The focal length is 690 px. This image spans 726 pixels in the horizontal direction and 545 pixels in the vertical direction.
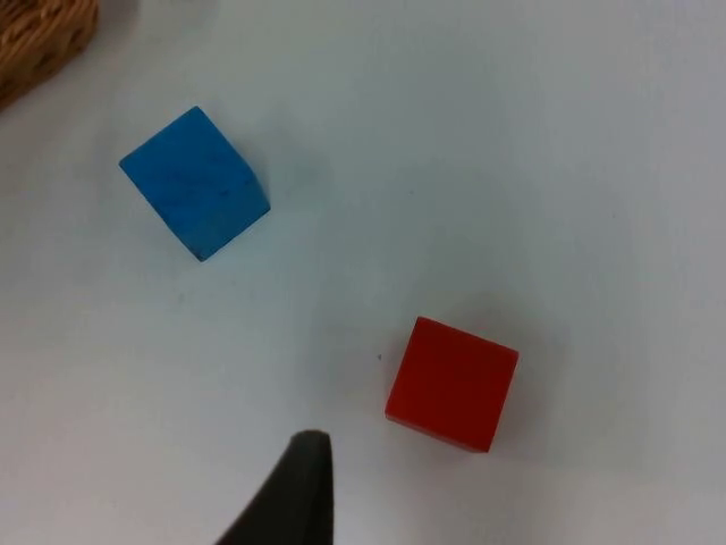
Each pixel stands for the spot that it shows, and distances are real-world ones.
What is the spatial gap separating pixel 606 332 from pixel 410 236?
0.114 m

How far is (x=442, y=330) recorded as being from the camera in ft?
1.034

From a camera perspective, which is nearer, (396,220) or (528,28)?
(396,220)

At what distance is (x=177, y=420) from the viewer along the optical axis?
36.0 cm

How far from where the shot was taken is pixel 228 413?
35.9cm

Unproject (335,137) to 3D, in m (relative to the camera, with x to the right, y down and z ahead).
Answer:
(-0.015, -0.088, 0.396)

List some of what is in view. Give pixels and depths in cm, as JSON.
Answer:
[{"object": "blue cube", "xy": [195, 183], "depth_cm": 34.1}, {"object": "red cube", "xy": [453, 385], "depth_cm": 30.9}, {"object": "basket", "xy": [34, 39], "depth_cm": 35.1}]

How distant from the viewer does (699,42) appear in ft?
1.316

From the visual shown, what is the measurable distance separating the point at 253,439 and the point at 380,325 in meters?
0.089

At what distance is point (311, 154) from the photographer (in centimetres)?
39.4

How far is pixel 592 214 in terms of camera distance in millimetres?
378

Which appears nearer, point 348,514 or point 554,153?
point 348,514

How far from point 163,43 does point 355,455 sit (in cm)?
26.6

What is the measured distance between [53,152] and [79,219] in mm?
45

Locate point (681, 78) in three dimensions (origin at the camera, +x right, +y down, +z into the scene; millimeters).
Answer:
(181, -121, 396)

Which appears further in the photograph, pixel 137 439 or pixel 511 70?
pixel 511 70

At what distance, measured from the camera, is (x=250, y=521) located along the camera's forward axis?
3.37 inches

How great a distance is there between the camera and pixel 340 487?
348 millimetres
